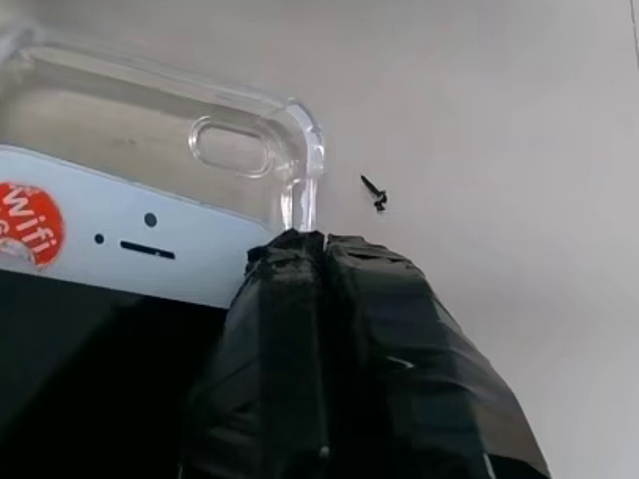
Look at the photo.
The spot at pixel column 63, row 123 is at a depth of 0.098 m.
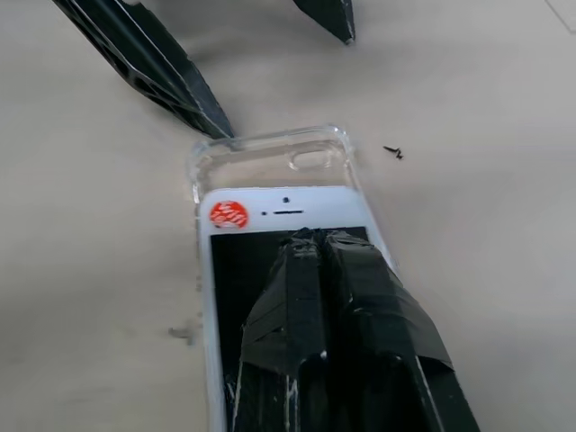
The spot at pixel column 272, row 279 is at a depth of 0.072 m.
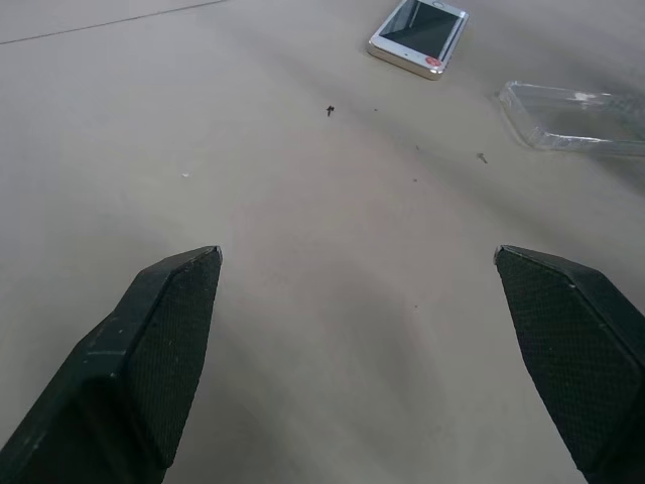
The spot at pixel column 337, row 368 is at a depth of 0.133 m.
